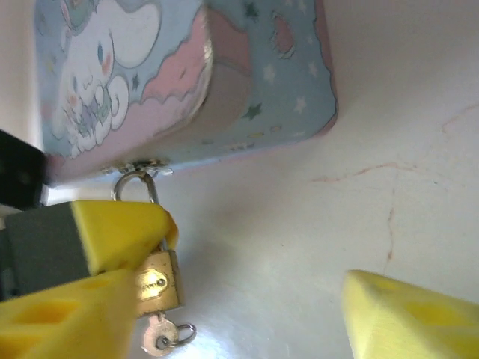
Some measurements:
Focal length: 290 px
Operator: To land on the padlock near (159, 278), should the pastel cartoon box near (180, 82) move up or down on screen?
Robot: down
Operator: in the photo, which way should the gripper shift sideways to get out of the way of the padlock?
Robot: right
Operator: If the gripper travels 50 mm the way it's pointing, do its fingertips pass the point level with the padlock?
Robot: yes
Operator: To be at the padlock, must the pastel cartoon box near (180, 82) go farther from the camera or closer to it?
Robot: farther
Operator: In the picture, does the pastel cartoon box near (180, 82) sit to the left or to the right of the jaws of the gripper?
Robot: left
